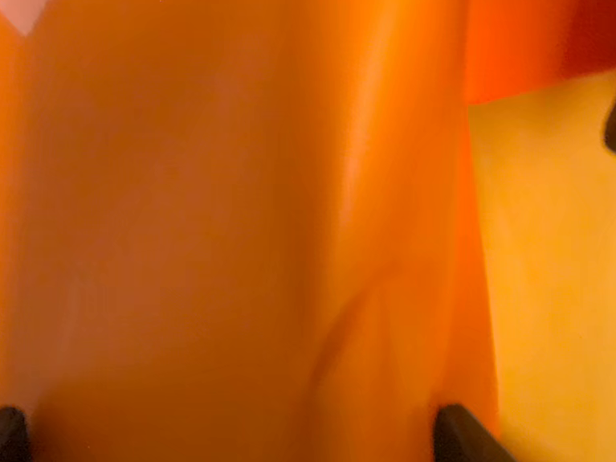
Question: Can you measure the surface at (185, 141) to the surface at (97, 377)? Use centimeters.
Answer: 4.0cm.

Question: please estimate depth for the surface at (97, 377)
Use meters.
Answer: 0.088m.

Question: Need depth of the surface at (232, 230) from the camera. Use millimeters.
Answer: 75mm.

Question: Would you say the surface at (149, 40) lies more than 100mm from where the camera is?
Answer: No.

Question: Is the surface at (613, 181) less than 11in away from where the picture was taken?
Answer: Yes.

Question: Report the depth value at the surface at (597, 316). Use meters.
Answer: 0.123m.

